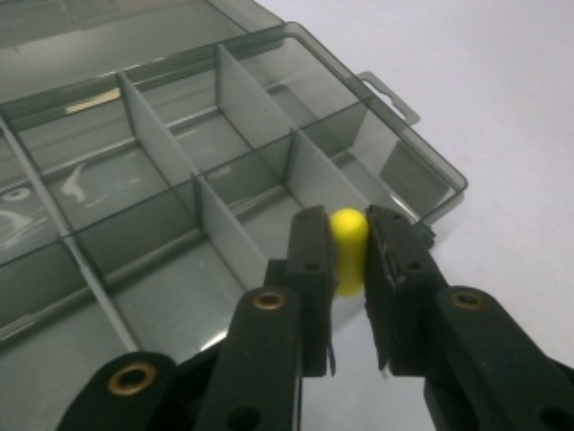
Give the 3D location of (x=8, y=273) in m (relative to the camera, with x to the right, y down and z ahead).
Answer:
(-0.086, 0.018, 0.124)

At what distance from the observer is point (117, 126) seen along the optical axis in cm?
20.2

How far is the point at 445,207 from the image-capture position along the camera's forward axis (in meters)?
0.161

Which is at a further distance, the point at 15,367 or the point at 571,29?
the point at 571,29

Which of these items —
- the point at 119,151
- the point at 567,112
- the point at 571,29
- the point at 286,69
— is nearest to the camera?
the point at 119,151

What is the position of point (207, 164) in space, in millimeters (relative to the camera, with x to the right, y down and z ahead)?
(-41, -26, 203)

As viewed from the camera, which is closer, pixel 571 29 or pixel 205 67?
pixel 205 67

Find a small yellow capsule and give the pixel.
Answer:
(348, 250)

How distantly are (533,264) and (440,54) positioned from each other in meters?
0.174

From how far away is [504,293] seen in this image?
0.625ft

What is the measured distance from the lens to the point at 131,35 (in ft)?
0.806

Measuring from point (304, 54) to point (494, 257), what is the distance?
0.494ft

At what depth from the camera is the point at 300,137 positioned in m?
0.168

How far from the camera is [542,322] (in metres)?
0.185

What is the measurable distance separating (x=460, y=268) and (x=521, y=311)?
36 mm

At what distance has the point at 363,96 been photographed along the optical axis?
0.194 m

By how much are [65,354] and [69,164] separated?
8.8 cm

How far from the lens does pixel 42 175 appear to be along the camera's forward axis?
0.184 m
